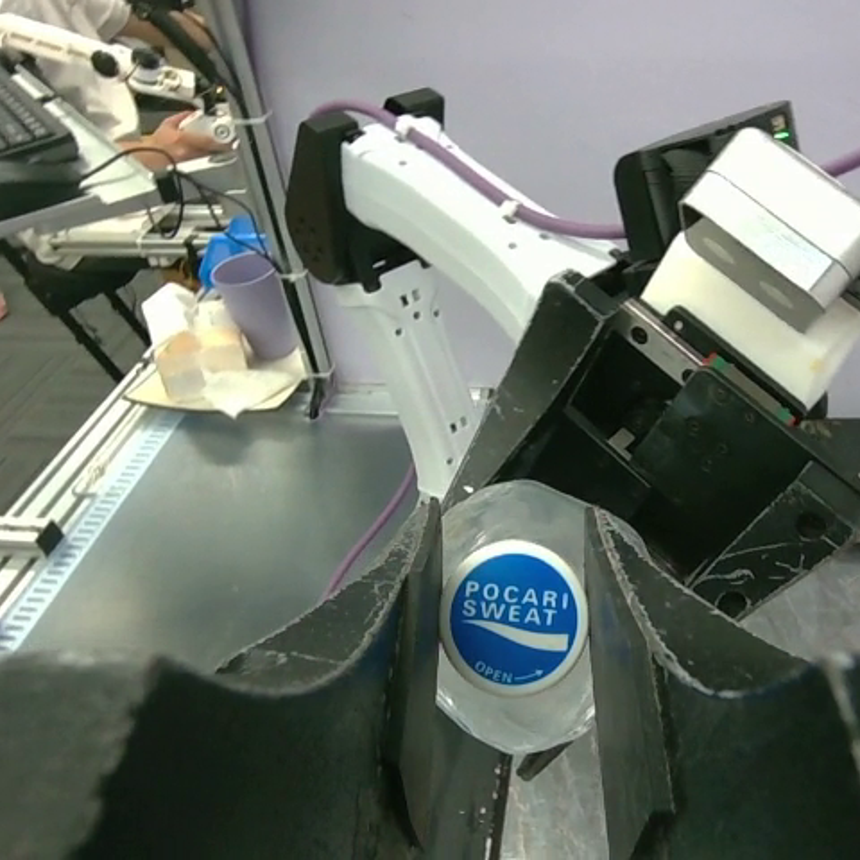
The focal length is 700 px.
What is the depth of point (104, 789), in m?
0.031
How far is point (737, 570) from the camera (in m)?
0.194
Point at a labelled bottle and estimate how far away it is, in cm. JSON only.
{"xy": [516, 688], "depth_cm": 11.9}
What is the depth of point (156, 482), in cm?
81.3
